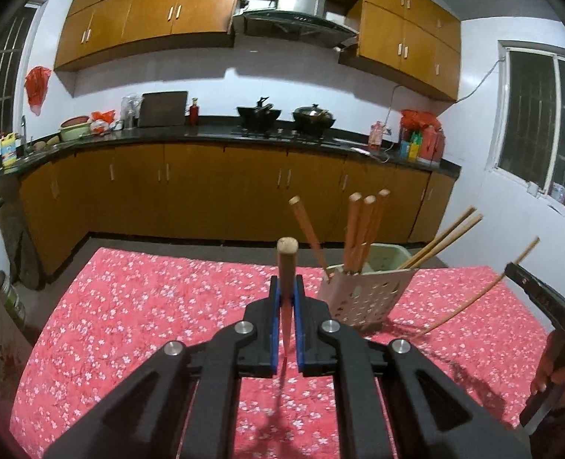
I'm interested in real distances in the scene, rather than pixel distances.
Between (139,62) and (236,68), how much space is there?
2.884ft

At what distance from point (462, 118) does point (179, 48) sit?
2.48 m

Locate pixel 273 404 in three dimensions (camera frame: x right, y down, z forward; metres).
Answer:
(-0.013, 0.217, 0.223)

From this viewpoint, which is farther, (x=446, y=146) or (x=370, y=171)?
(x=446, y=146)

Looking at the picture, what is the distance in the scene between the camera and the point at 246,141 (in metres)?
1.24

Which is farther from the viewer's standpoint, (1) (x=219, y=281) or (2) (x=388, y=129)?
(2) (x=388, y=129)

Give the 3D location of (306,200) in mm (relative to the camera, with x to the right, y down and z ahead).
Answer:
(154, -192, 1482)

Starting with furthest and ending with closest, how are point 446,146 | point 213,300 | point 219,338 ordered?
point 446,146
point 213,300
point 219,338

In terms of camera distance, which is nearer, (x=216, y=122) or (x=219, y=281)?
(x=219, y=281)

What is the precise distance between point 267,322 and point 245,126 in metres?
1.59

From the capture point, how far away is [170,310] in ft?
1.06

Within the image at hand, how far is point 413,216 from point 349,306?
1720 mm

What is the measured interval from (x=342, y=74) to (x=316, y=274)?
183.8 centimetres

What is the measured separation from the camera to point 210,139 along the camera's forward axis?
119.8cm

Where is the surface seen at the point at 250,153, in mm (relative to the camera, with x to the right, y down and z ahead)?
(-186, -444, 1274)

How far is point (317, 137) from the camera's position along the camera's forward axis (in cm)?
152.9

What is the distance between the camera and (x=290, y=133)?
146.7 cm

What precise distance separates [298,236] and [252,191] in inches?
18.45

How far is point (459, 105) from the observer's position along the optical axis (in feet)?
4.52

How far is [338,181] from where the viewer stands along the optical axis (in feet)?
4.74

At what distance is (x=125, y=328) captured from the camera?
26.8 cm

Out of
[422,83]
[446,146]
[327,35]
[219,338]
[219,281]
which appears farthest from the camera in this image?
[446,146]

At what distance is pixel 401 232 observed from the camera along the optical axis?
68.51 inches
